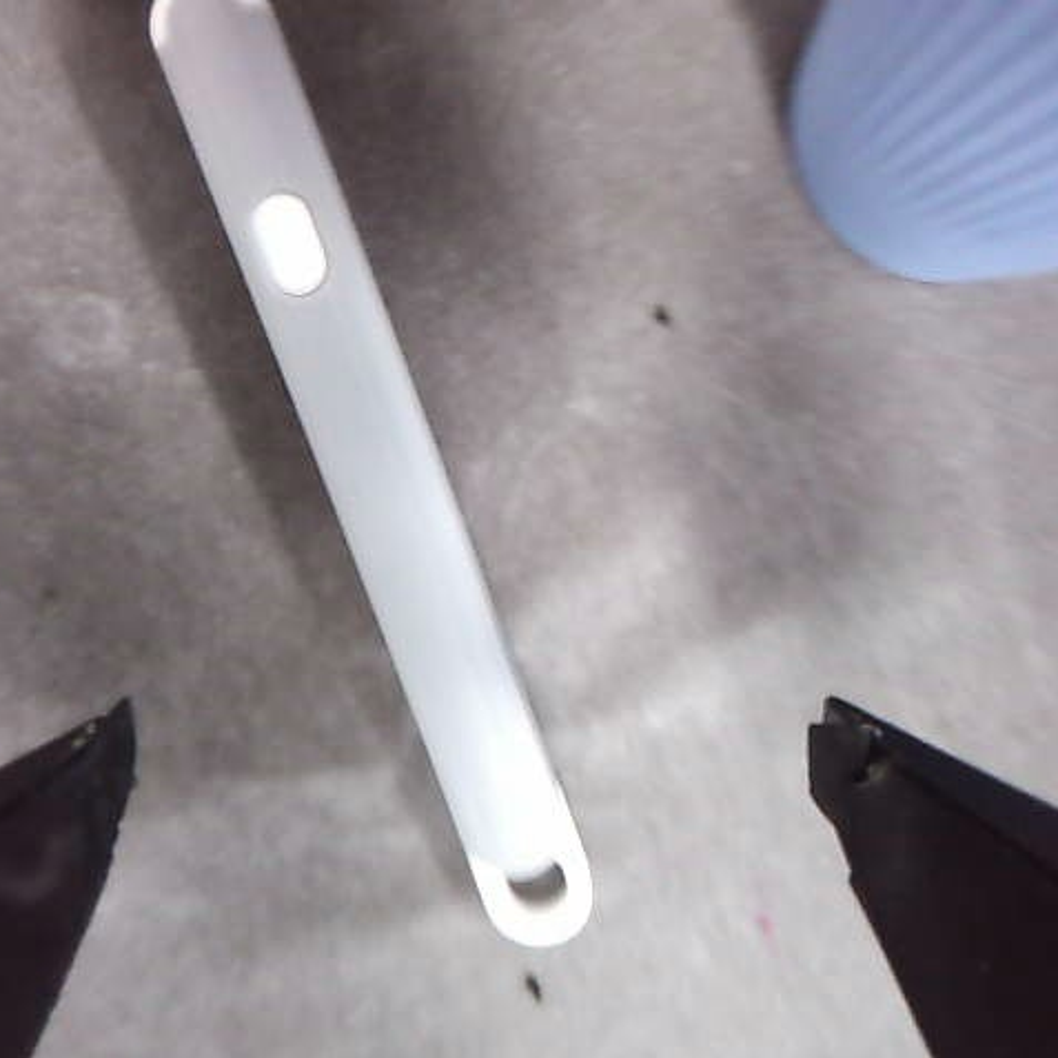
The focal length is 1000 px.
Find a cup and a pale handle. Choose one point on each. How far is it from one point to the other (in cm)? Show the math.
Cup: at (997, 134), depth ≈ 11.7 cm
Pale handle: at (373, 442), depth ≈ 16.3 cm
Difference in the image plane ≈ 8.3 cm
Depth difference = 16.3 - 11.7 = 4.6 cm
Straight-line distance = sqrt(difference in the image plane^2 + depth difference^2) = sqrt(8.3^2 + 4.6^2) = 9.5 cm
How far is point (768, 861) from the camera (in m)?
0.182
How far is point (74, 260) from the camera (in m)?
0.176
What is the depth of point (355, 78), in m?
0.177
